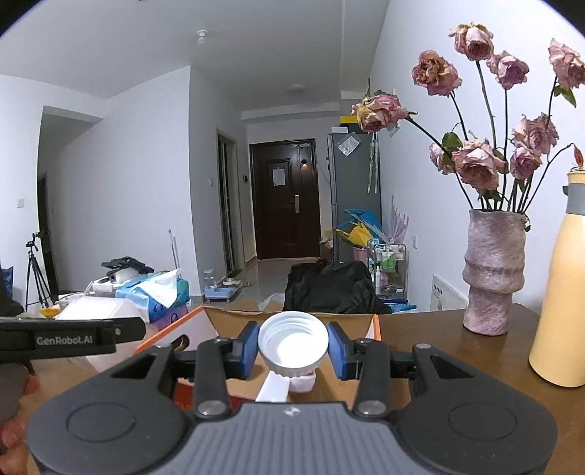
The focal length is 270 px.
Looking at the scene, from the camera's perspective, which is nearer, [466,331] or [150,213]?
[466,331]

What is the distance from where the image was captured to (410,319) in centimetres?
55.0

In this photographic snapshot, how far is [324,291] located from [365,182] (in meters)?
1.779

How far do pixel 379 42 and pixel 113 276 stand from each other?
109.47 inches

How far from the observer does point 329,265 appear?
162.9 cm

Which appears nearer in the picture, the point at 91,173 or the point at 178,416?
the point at 178,416

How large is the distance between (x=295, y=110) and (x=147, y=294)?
14.664 feet

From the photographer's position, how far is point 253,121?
435.6cm

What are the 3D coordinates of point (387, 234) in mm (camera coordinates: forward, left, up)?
(2583, -929, 297)

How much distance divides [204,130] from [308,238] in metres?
2.586

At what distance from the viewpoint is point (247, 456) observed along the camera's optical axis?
41 mm

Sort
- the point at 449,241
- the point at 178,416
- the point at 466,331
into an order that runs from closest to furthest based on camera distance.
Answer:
the point at 178,416
the point at 466,331
the point at 449,241

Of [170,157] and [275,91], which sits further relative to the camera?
[275,91]

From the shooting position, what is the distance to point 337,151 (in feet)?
9.181

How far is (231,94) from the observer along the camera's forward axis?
3.411m

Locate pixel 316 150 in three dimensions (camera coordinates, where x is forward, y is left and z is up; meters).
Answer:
(4.412, -0.395, 1.962)

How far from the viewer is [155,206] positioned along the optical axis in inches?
104.50

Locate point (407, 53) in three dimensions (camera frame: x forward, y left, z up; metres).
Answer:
(1.262, -0.742, 1.379)

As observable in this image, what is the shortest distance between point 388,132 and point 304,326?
8.296 feet

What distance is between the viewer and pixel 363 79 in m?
2.744

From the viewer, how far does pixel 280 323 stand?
0.137m

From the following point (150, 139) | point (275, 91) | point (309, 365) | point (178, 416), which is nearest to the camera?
point (178, 416)

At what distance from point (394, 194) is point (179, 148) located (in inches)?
86.22
